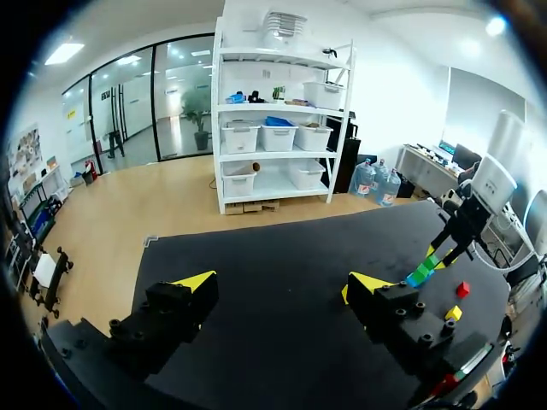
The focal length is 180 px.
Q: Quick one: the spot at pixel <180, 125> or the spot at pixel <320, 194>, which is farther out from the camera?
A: The spot at pixel <180, 125>.
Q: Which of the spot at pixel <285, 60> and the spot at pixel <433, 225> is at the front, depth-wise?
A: The spot at pixel <433, 225>.
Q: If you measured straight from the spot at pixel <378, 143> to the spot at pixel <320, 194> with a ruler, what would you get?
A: About 4.3 feet.
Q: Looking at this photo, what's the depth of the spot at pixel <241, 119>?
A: About 5.1 feet.
